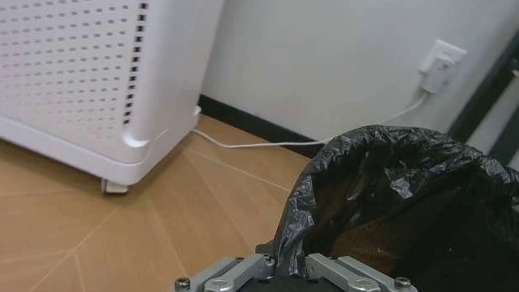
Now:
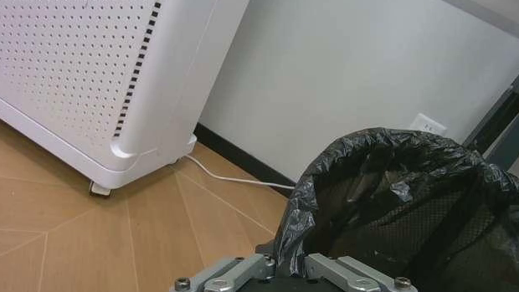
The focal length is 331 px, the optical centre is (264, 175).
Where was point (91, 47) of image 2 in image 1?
[73, 17]
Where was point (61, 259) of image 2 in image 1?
[101, 277]
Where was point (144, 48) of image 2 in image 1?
[143, 8]
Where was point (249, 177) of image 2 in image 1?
[259, 140]
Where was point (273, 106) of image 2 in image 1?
[273, 58]
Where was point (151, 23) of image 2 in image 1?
out of view
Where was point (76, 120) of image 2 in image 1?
[72, 113]
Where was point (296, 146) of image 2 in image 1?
[305, 98]
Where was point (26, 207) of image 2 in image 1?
[40, 225]
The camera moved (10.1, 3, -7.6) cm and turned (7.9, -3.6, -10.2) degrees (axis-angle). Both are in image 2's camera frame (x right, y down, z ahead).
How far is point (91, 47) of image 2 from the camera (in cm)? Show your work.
Same point in image 1: (73, 17)
Lens distortion: small
Corrected for the turn = (73, 17) rotated by (-7.9, 3.6, 10.2) degrees = (134, 47)
Disparity in x = 134 - 91 = 43 px
Pixels from centre = 134 - 264 = -130 px
Depth = (focal length * move right - pixels from centre * move ahead) / disparity = (331 * 10.1 - (-130) * (-7.6)) / 43 = (3343.1 - 988) / 43 = 2355.1 / 43 = 54.8 cm
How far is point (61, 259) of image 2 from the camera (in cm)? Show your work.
Same point in image 1: (101, 277)
Lens distortion: small
Corrected for the turn = (101, 277) rotated by (-7.9, 3.6, 10.2) degrees = (100, 295)
Disparity in x = 100 - 61 = 39 px
Pixels from centre = 100 - 264 = -164 px
Depth = (focal length * move right - pixels from centre * move ahead) / disparity = (331 * 10.1 - (-164) * (-7.6)) / 39 = (3343.1 - 1246.4) / 39 = 2096.7 / 39 = 53.8 cm
